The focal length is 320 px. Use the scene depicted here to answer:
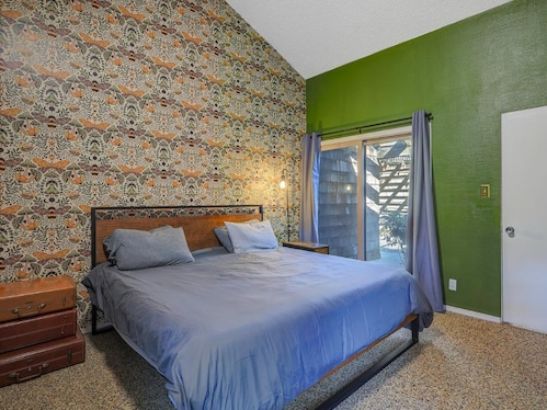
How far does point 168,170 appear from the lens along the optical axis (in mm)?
3458

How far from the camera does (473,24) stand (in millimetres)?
3128

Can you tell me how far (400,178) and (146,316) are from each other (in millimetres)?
3271

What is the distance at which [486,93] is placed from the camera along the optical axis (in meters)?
3.06

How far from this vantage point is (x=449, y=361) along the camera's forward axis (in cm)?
232

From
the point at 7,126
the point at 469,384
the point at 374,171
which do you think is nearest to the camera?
the point at 469,384

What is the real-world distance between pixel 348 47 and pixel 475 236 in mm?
2708

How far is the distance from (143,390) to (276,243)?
2.05 metres

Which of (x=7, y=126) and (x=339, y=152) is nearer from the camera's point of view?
(x=7, y=126)

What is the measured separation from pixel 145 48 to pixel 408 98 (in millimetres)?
2932

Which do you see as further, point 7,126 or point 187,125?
point 187,125

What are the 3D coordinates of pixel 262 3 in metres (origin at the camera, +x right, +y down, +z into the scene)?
(-0.12, -2.42, 3.80)

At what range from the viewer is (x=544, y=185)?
2733 mm

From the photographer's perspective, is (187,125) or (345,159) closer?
(187,125)

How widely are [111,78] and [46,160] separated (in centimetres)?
97

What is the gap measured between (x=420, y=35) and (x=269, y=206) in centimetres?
276

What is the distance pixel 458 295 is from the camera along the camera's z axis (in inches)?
129

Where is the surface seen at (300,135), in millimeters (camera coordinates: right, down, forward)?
(428, -1066, 4824)

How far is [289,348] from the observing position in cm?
158

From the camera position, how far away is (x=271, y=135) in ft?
14.5

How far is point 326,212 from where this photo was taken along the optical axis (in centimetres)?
479

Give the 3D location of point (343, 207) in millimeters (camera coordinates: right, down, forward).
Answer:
(1021, 37, 4541)

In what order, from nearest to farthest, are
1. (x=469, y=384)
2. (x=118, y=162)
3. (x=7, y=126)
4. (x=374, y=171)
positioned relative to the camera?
(x=469, y=384) < (x=7, y=126) < (x=118, y=162) < (x=374, y=171)
